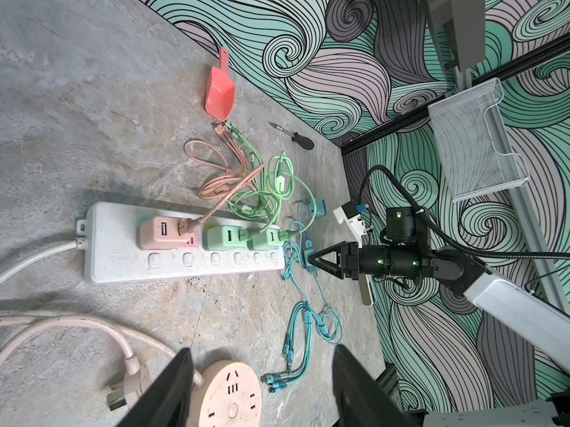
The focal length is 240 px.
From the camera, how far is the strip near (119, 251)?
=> About 23.3cm
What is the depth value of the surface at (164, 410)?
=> About 6.2cm
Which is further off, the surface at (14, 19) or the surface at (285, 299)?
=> The surface at (285, 299)
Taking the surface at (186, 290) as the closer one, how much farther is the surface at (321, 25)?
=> About 21.3cm
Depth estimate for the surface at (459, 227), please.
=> About 75.5cm
